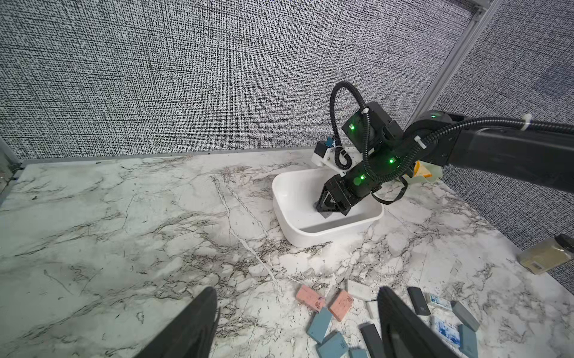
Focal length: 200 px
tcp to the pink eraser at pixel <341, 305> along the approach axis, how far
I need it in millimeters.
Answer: Close to 151 mm.
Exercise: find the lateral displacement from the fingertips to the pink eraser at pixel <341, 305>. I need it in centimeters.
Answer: 8 cm to the right or so.
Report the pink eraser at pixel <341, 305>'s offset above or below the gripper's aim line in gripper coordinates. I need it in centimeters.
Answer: Move 24 cm down.
